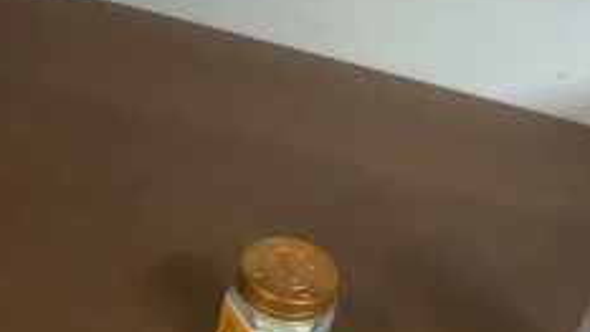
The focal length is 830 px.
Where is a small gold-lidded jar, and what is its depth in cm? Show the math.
Position in the image: (277, 315)
Opposite edges: (225, 298), (327, 329)
Apparent span = sqrt((327 - 225)^2 + (329 - 298)^2) = 107 px
Real span: about 4.0 cm
Depth = focal length * real span / apparent span = 830 * 4.0 / 107 = 31.0 cm
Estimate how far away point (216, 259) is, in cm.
39.2
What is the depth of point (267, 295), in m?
0.30
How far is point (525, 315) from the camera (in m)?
0.40
